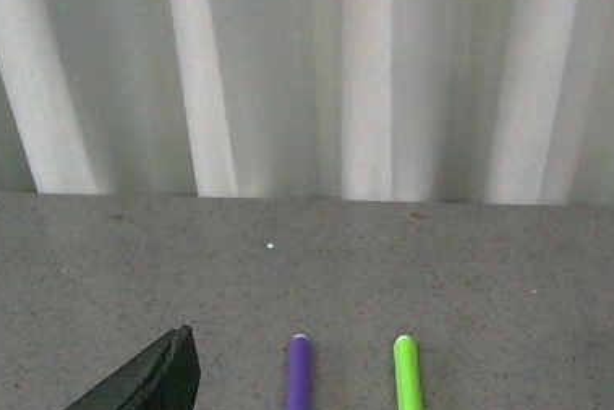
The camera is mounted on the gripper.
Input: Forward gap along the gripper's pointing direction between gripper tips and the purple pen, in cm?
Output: 23.4 cm
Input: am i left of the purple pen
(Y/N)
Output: N
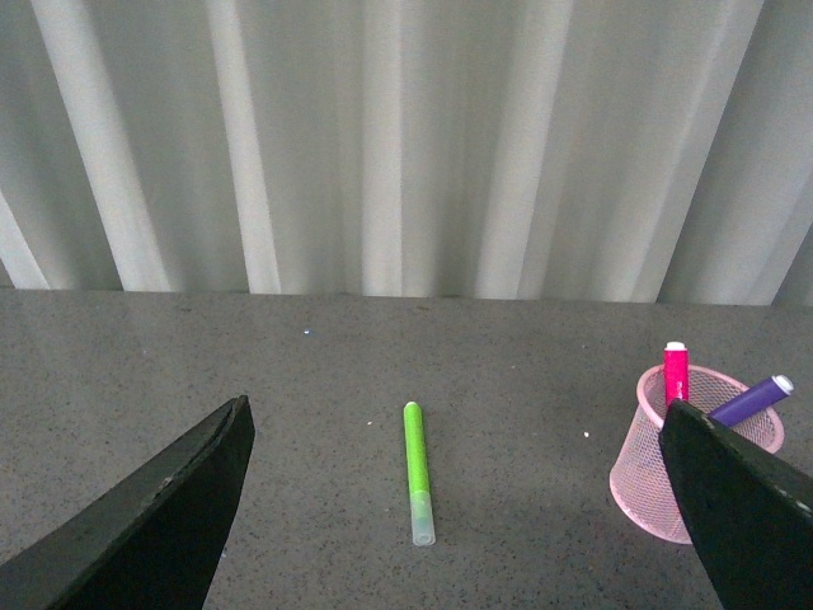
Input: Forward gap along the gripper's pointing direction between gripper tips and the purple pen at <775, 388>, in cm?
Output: 17.2 cm
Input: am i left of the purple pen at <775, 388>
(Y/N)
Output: Y
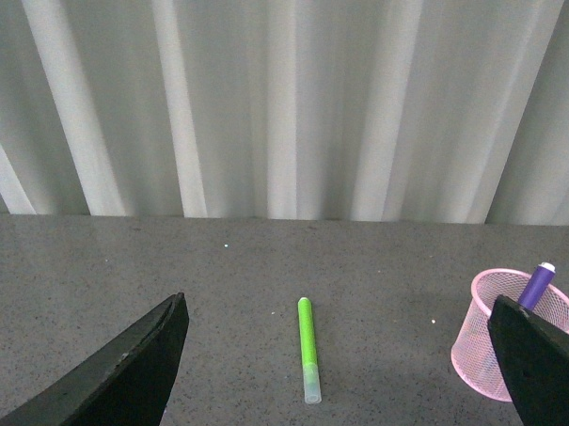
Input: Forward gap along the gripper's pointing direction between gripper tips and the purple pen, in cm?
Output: 21.0 cm
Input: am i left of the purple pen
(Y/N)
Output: Y
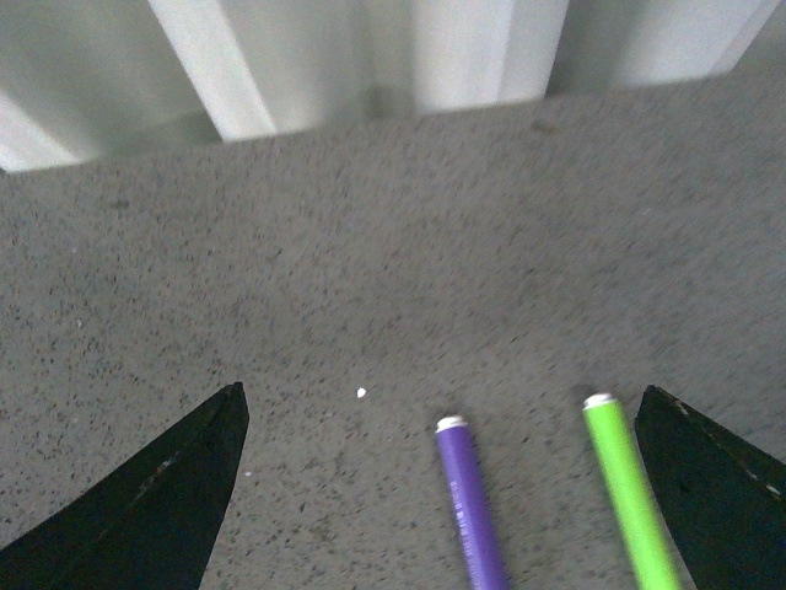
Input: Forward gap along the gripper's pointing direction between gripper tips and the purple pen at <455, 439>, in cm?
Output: 8.9 cm
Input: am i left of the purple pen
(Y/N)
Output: Y
